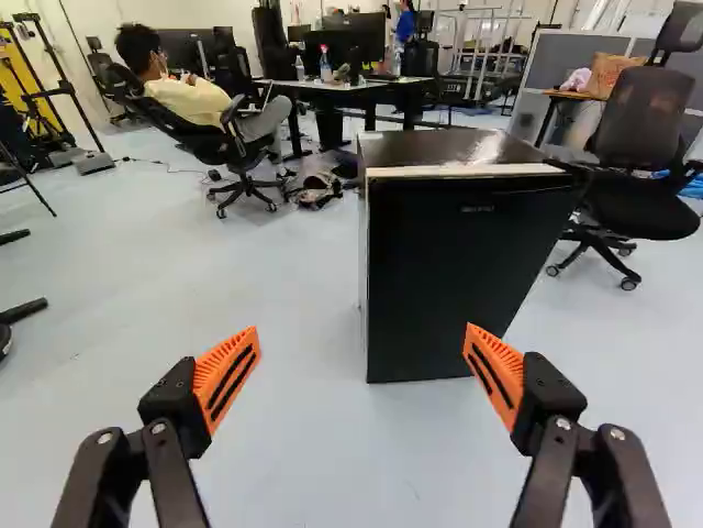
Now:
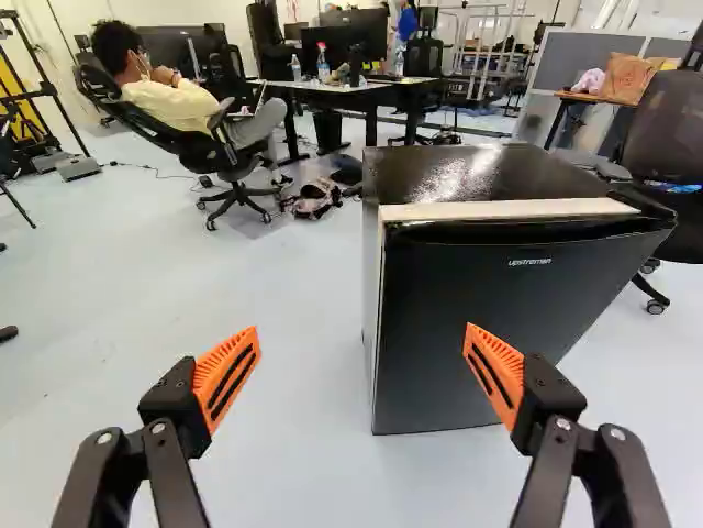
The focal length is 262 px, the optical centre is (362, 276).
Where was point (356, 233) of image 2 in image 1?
[354, 220]
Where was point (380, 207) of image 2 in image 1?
[366, 169]
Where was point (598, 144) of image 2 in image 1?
[585, 140]
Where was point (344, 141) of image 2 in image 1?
[345, 139]
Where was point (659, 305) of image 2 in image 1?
[632, 281]
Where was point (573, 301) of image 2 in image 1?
[520, 248]
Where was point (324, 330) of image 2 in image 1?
[324, 302]
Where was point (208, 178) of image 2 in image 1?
[216, 172]
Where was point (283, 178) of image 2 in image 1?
[288, 172]
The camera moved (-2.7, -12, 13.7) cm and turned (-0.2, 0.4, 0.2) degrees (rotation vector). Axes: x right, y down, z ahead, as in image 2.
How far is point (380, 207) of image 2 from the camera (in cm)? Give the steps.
Match in image 1: (366, 169)
Lens distortion: small
Without the rotation = (366, 169) rotated by (0.2, -0.4, -0.2) degrees = (364, 168)
Disparity in y = 168 - 207 = -39 px
Pixels from centre = 168 - 276 = -108 px
Depth = (focal length · move down - pixels from centre · move ahead) / disparity = (262 · (-12) - (-108) · 13.7) / (-39) = (-3144 - (-1479.6)) / (-39) = -1664.4 / (-39) = 42.7 cm
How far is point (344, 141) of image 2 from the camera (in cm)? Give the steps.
Match in image 1: (345, 139)
Lens distortion: small
Without the rotation = (345, 139) rotated by (0.2, -0.4, -0.2) degrees = (343, 138)
Disparity in y = 138 - 141 = -3 px, too small to triangulate
Depth by eye ≈ 366.3 cm
